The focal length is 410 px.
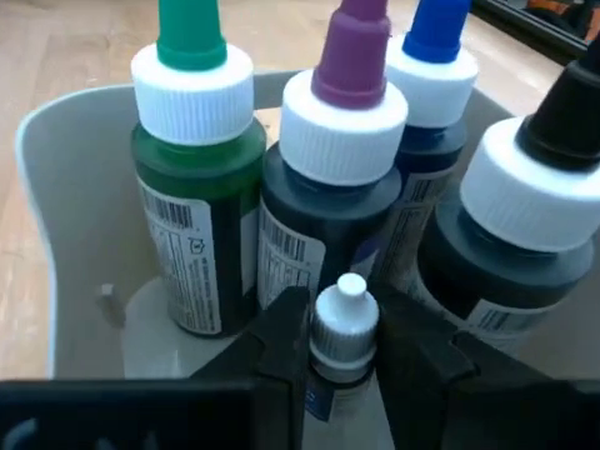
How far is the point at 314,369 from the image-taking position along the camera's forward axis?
3.74 inches

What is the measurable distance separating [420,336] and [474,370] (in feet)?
0.04

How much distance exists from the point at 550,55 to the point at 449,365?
43.1cm

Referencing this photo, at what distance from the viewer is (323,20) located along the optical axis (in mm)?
380

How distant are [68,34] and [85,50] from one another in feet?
0.12

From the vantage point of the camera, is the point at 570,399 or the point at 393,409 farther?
the point at 393,409

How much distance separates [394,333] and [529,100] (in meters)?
0.29

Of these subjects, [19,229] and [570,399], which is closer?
[570,399]

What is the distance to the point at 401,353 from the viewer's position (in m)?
0.08

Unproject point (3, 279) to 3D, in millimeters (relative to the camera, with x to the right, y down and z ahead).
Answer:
(-116, 21, 157)

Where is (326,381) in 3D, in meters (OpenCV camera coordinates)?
(0.006, 0.037, 0.095)

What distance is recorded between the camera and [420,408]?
7.0 centimetres

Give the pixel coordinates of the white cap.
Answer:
(344, 363)

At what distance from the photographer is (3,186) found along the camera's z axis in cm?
19.1

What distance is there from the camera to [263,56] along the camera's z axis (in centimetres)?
31.4

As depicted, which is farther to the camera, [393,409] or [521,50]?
[521,50]

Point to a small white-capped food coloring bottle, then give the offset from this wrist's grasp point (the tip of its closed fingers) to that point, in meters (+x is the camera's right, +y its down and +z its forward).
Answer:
[344,328], offset (-0.001, 0.003, -0.022)

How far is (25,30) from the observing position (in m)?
0.31

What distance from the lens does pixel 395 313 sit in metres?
0.09
